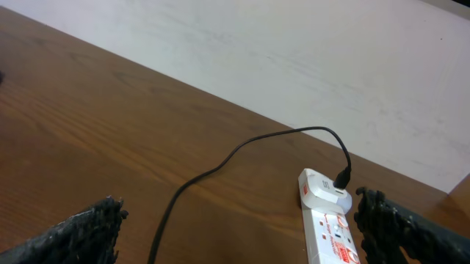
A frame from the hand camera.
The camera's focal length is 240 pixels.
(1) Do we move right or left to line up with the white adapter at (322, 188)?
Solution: right
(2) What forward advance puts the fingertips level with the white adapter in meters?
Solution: 0.199 m
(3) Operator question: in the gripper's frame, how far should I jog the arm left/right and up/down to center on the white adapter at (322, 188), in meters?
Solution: 0.125 m right; 0.142 m down
